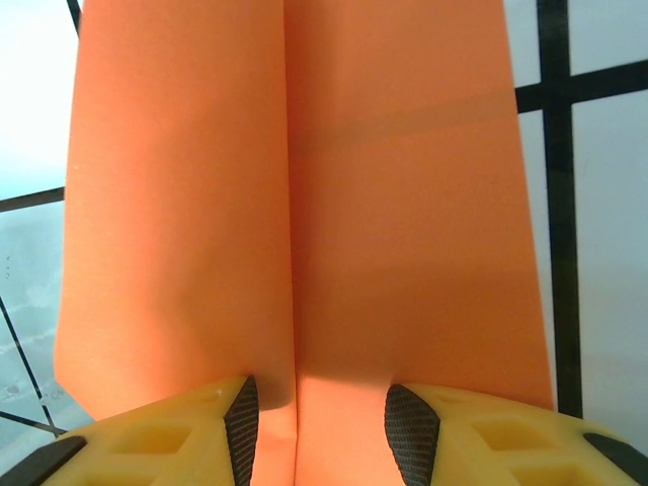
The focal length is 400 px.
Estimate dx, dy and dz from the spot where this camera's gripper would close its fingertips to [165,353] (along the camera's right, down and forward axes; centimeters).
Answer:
(-4.1, -0.8, 0.6)

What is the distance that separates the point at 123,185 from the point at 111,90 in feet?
0.066

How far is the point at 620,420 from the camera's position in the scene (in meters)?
0.066

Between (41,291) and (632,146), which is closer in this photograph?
(632,146)

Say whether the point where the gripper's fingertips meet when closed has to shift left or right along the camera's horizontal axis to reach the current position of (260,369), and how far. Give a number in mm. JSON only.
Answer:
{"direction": "left", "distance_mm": 17}

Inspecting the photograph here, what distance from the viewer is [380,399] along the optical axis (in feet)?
0.290

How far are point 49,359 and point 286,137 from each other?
0.441 ft

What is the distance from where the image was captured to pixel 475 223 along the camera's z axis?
0.067 metres

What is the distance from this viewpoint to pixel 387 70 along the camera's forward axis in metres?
0.065

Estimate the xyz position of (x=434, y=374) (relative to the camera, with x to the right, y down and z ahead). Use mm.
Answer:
(22, 25, 80)

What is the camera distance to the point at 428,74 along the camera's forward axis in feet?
0.205

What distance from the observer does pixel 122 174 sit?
0.089 m

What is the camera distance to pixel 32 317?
0.469 feet

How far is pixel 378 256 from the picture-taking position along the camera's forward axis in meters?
0.077

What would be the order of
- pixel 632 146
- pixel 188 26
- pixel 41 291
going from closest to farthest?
pixel 632 146, pixel 188 26, pixel 41 291

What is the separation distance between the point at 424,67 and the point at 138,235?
71 millimetres

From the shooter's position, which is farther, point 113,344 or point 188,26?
point 113,344

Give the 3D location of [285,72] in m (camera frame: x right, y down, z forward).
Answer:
(-0.007, -0.032, 0.073)

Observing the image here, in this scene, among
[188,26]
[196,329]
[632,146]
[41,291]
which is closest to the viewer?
[632,146]

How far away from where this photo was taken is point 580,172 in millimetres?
57

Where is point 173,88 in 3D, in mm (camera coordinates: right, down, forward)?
(-30, -32, 79)

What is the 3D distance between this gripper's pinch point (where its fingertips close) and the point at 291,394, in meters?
0.011

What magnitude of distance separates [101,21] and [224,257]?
0.175ft

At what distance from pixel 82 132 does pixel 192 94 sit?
3.1cm

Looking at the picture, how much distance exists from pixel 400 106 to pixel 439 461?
6.0cm

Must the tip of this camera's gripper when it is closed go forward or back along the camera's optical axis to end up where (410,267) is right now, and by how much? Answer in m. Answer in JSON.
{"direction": "back", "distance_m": 0.018}
